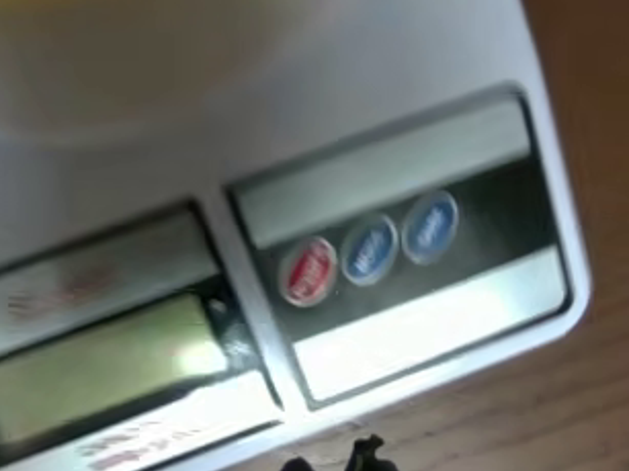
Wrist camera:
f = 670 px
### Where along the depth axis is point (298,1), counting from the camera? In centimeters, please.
Around 13.1 cm

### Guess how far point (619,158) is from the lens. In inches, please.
Around 6.7 in

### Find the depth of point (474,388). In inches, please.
Around 6.8 in

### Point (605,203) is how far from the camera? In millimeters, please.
Around 170 mm

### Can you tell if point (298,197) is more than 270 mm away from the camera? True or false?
False

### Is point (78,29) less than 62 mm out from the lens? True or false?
False

